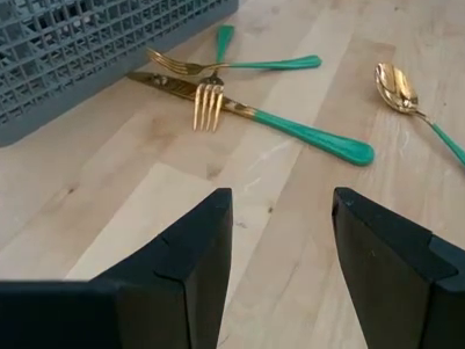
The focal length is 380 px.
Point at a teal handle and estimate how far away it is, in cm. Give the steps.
Position in the image: (344, 147)
Edges: (253, 118), (373, 157)
Size in pixels = sqrt((373 - 253)**2 + (157 - 118)**2) = 126 px
True size ~ 9.9 cm
Depth = focal length * true size / size in pixels = 380 * 9.9 / 126 = 29.9 cm
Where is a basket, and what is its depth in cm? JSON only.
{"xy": [26, 13], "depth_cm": 25.6}
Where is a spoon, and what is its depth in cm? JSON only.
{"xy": [397, 92], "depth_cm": 32.6}
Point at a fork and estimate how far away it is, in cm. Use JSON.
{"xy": [182, 68], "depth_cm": 34.2}
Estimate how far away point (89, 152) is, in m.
0.283
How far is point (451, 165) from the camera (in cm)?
28.3
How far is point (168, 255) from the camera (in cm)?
6.7
